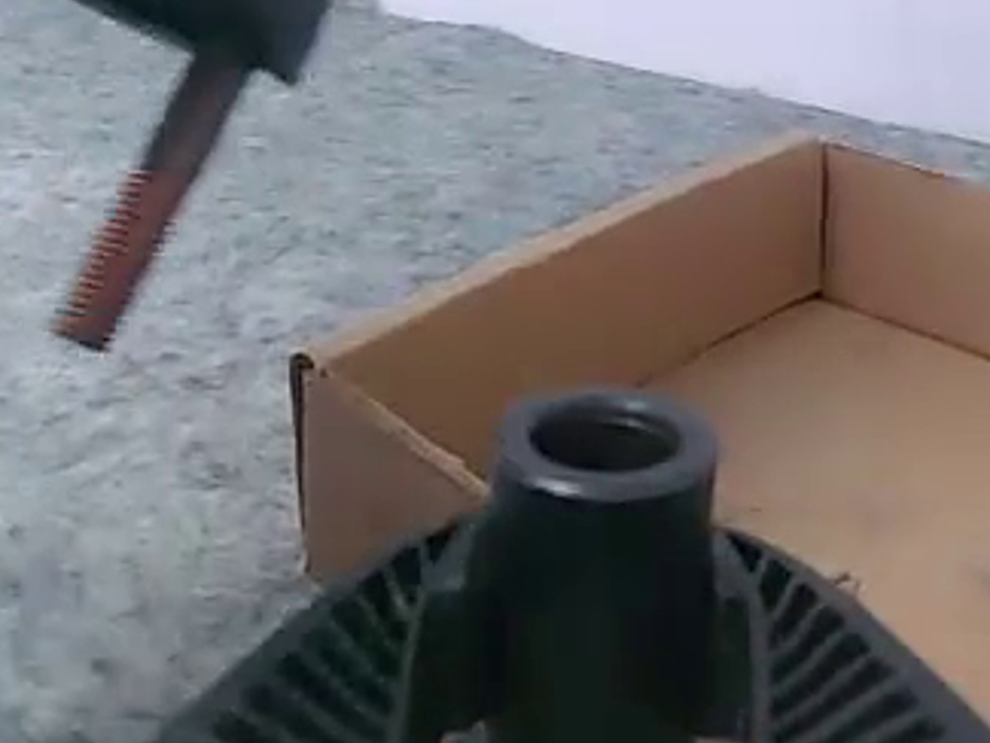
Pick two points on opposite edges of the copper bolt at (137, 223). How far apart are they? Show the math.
True size ~ 4.6 cm
Edges: (75, 343), (223, 63)
Size in the image = sqrt((223 - 75)**2 + (343 - 63)**2) = 317 px
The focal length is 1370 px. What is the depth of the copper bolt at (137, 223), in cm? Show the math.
Distance from the camera = focal length * true size / size in the image = 1370 * 4.6 / 317 = 19.9 cm
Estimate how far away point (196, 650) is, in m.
0.215
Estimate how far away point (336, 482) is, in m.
0.215
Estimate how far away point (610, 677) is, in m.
0.113
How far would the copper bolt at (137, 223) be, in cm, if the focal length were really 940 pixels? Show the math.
Distance from the camera = focal length * true size / size in the image = 940 * 4.6 / 317 = 13.6 cm
